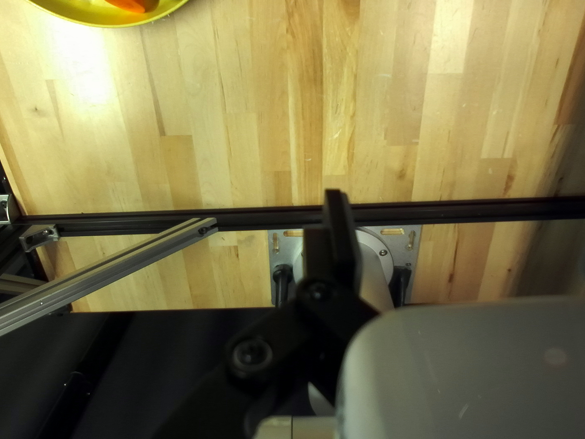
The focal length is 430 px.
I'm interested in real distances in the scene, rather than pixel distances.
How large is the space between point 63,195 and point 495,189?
0.506 m

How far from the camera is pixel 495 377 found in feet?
0.214

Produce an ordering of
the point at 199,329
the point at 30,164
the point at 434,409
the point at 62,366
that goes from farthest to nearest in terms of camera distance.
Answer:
the point at 199,329 > the point at 62,366 > the point at 30,164 > the point at 434,409

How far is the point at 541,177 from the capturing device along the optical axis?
494 millimetres

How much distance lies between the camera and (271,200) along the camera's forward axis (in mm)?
510

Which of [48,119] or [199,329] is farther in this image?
[199,329]

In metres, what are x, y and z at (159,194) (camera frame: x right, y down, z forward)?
(-0.157, -0.030, 0.505)

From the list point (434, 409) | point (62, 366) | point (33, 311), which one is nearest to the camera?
point (434, 409)

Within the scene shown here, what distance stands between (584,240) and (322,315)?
55.7 centimetres

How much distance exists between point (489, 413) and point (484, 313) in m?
0.020

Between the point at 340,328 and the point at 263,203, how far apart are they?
0.423 m

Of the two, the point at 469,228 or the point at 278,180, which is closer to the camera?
the point at 278,180

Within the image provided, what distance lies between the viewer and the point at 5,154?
18.85 inches

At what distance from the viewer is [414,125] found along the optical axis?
18.24 inches

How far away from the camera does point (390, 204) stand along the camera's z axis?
1.680 ft

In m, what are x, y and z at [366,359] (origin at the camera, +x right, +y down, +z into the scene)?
(0.012, 0.023, 0.071)

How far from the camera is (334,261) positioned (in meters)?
0.110

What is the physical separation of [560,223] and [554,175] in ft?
0.227

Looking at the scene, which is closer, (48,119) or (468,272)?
(48,119)

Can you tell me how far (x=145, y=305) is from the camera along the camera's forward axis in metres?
0.593

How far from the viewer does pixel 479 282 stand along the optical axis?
0.572 m

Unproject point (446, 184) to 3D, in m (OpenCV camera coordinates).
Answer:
(0.178, -0.041, 0.499)

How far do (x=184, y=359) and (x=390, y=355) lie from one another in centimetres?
79.3
